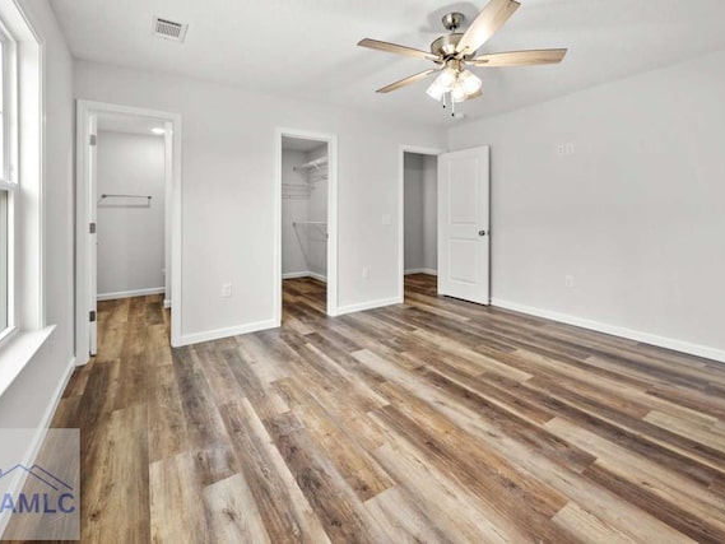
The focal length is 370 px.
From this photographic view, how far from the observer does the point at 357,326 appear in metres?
3.92

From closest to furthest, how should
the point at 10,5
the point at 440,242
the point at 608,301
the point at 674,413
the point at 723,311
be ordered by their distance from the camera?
the point at 10,5 < the point at 674,413 < the point at 723,311 < the point at 608,301 < the point at 440,242

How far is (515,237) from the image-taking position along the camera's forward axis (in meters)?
4.48

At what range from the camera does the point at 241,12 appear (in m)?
2.33

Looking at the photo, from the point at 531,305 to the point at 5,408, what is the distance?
4451 mm

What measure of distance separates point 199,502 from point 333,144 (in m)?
3.62

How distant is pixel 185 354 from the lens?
10.4 ft

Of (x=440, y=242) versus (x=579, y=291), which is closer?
(x=579, y=291)

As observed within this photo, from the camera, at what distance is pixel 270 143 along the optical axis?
3800 mm

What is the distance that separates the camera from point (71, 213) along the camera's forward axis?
2.87 metres

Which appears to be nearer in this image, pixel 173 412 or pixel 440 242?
pixel 173 412

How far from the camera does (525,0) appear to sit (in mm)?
2153

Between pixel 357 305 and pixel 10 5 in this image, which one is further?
pixel 357 305

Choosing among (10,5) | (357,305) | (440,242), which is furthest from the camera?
(440,242)

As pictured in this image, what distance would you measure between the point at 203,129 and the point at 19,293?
2.09 m

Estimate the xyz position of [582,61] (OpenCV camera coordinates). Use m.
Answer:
(1.81, -1.73, 2.99)

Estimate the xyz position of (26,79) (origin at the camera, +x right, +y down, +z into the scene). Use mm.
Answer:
(-1724, -988, 1943)

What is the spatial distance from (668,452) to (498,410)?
805mm

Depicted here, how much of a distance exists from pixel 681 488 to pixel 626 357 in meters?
1.69

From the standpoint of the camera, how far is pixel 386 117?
4591 millimetres

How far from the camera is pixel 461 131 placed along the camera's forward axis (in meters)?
5.01

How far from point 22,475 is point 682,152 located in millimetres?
4752

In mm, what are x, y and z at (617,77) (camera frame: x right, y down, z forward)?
(2320, -1774, 3301)
